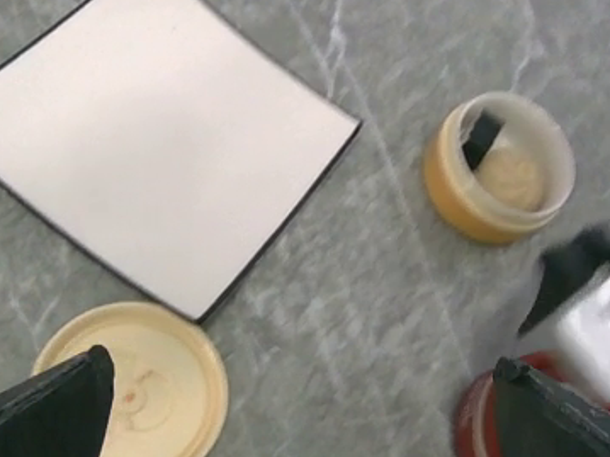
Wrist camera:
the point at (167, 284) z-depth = 43 centimeters.
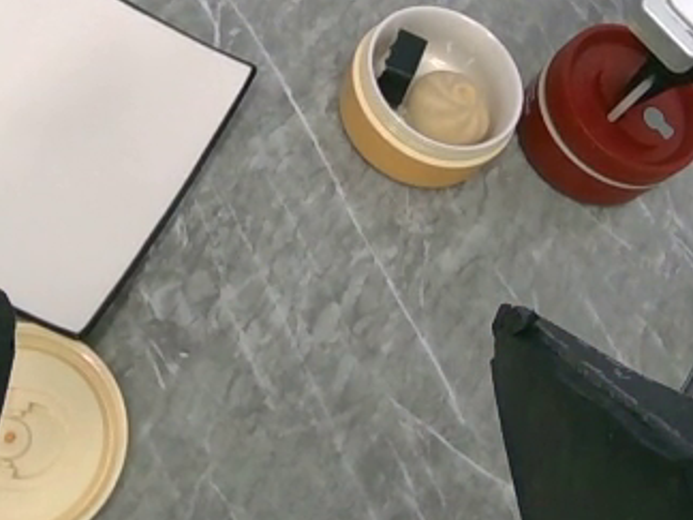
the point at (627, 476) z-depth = 9 centimeters.
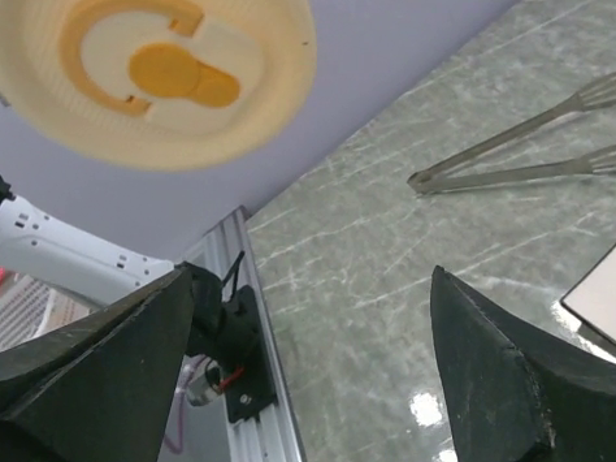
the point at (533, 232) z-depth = 52 centimeters.
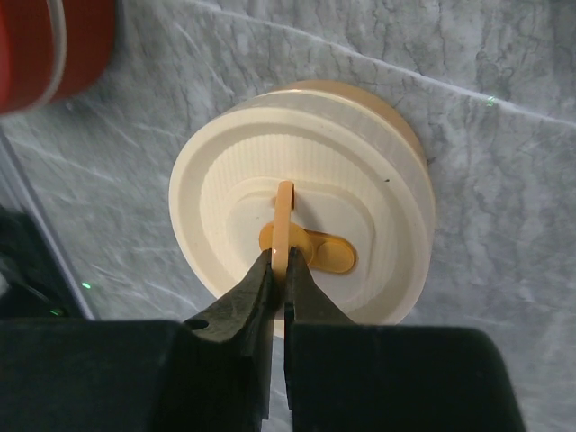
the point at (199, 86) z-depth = 20 centimeters.
